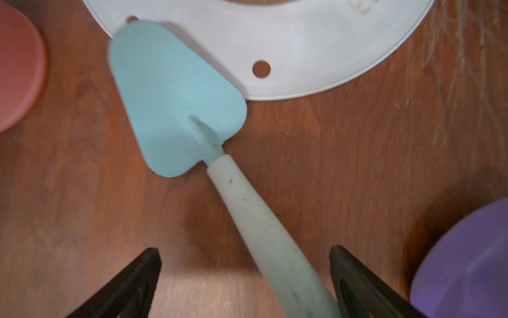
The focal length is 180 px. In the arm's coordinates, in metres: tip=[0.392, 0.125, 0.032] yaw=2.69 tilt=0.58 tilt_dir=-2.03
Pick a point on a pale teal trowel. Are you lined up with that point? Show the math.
Pale teal trowel: at (186, 108)
Going straight down, the gripper lands at: (247, 258)
Gap right in the picture ~ -0.042 m
Gap up in the picture ~ 0.082 m
Picture right, in the arm's axes = (cos(yaw), sin(yaw)) = (cos(2.69), sin(2.69)) = (-0.900, 0.436)
Picture up, in the arm's axes = (-sin(yaw), cos(yaw)) = (-0.436, -0.900)
Move = gap right * picture right + gap up * picture up = -0.042 * (-0.900, 0.436) + 0.082 * (-0.436, -0.900) = (0.002, -0.092) m
Goal = tip + move = (0.392, 0.125) + (0.002, -0.092) = (0.394, 0.033) m
Distance to move = sqrt(0.002**2 + (-0.092)**2) = 0.092 m
Lined up (within 0.02 m)? 0.092 >= 0.02, so no
